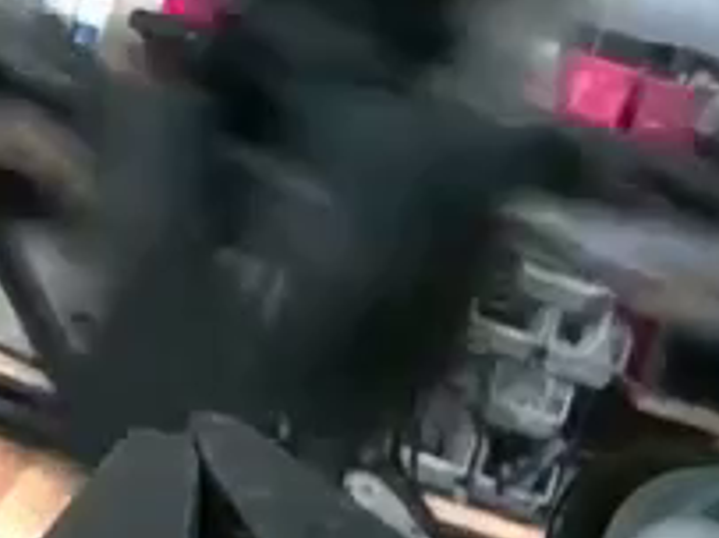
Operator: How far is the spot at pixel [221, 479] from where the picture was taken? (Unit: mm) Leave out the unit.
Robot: 90
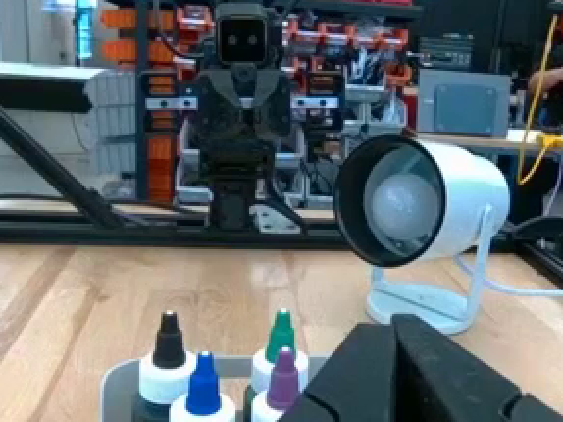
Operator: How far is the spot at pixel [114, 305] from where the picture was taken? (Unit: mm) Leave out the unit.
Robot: 590
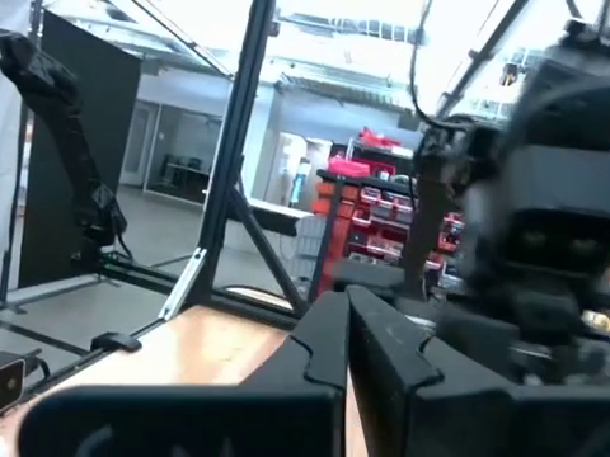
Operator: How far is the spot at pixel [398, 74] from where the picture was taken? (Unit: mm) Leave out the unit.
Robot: 4630
